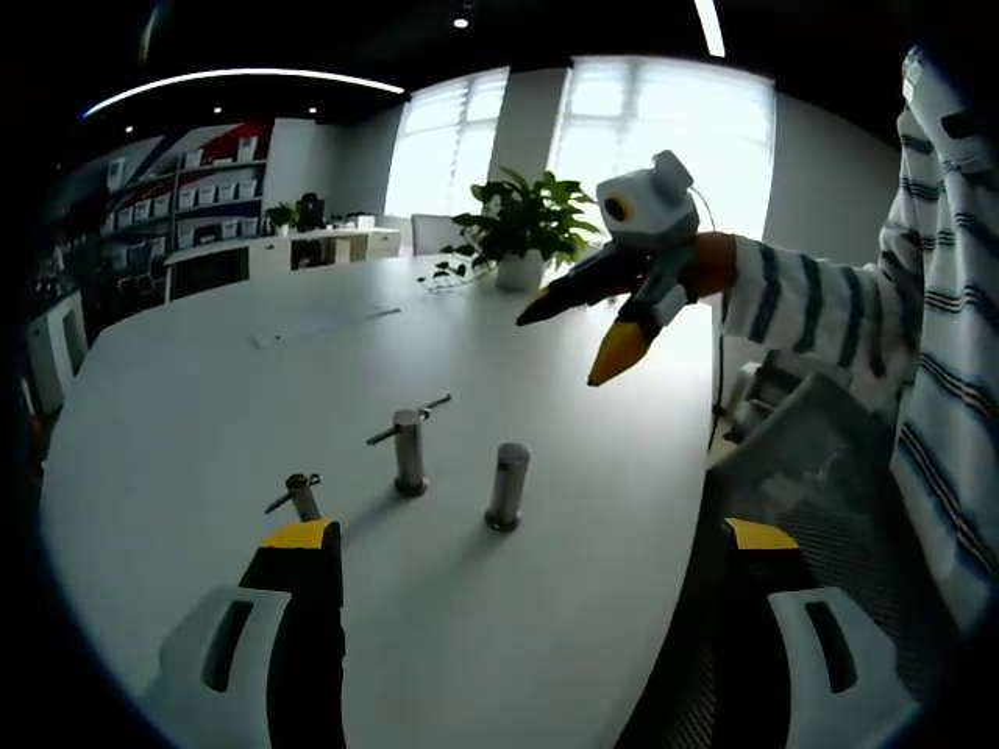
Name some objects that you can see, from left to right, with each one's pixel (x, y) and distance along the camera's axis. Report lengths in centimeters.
1. green potted plant: [283, 216]; 215.1 cm
2. metal T-handle pin: [298, 486]; 13.5 cm
3. metal cylinder: [411, 479]; 22.1 cm
4. metal cylinder: [503, 514]; 20.8 cm
5. green potted plant: [522, 228]; 81.6 cm

